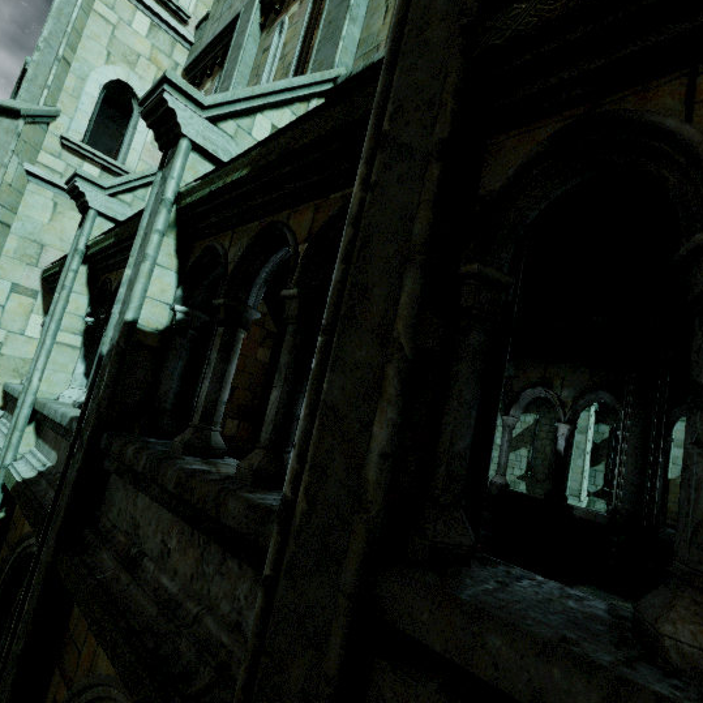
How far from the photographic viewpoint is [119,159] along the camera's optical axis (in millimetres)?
10054

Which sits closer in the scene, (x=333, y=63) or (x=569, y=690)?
(x=569, y=690)

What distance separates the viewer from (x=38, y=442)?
597cm

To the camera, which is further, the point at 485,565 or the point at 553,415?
the point at 553,415

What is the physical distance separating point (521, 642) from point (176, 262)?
4.14 m

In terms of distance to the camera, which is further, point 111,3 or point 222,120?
point 111,3

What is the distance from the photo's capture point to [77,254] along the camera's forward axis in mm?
6377

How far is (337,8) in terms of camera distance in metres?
5.81

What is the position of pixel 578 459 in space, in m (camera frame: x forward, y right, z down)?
(15.84, 9.04, 4.33)

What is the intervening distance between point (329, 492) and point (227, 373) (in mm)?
2114

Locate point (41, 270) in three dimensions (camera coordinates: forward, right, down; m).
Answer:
(8.98, -6.26, -1.61)

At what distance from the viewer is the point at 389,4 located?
540 cm

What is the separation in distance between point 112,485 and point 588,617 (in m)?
3.76

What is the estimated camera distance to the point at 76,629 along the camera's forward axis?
11.4 feet

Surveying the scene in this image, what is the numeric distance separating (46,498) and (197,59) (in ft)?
33.4

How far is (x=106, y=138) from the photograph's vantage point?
1300cm

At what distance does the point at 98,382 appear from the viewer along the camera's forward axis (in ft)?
13.1

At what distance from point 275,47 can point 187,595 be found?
28.1 ft

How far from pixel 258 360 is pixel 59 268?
218 inches

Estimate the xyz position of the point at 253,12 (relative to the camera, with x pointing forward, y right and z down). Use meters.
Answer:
(8.22, -1.79, -6.30)

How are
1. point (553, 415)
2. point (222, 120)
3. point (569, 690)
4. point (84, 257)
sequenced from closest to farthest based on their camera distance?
point (569, 690), point (222, 120), point (84, 257), point (553, 415)

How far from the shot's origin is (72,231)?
934cm

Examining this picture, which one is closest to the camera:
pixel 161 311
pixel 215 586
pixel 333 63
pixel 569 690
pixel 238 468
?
pixel 569 690
